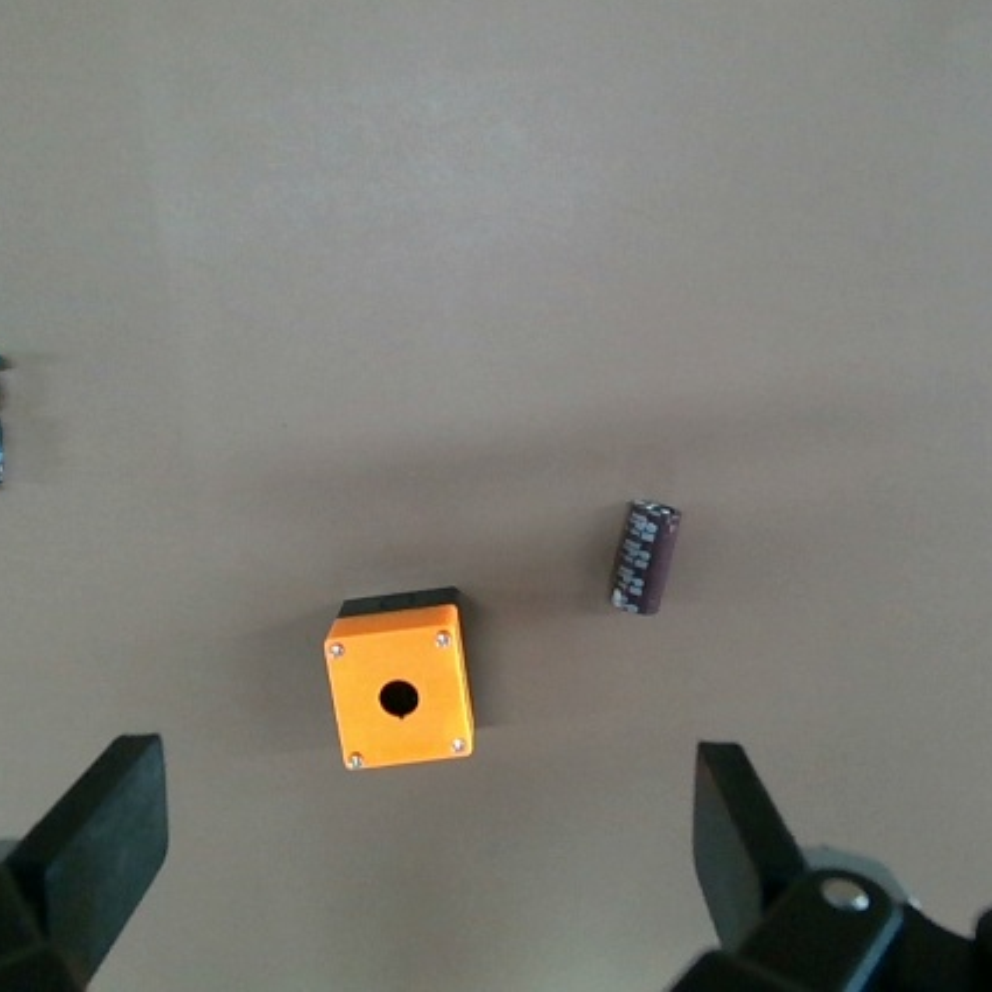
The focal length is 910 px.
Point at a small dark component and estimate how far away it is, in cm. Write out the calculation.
Position in the image: (650, 535)
Edge pixels: (631, 612), (656, 503)
Size in pixels = sqrt((656 - 631)**2 + (612 - 503)**2) = 112 px
Actual size ~ 6.6 cm
Distance = focal length * actual size / size in pixels = 910 * 6.6 / 112 = 53.6 cm
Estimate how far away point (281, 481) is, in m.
0.538
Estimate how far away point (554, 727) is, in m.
0.570
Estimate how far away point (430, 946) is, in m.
0.599
